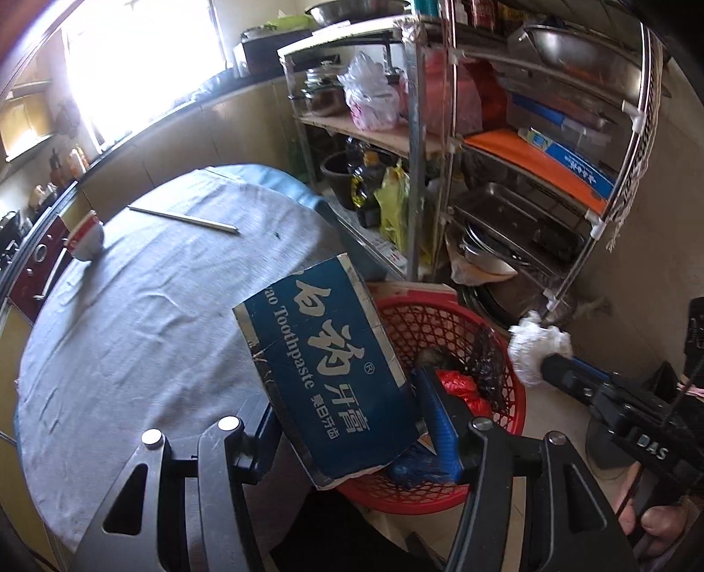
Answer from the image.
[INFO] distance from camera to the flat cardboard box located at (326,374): 9 cm.
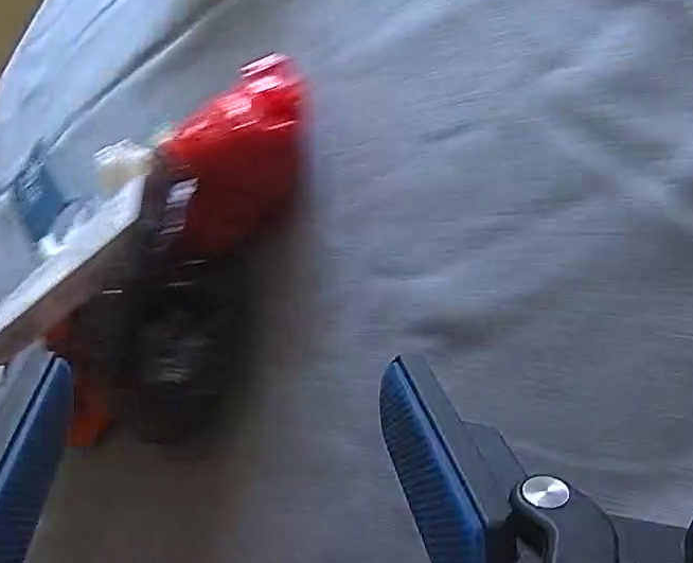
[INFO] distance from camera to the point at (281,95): 25 cm.
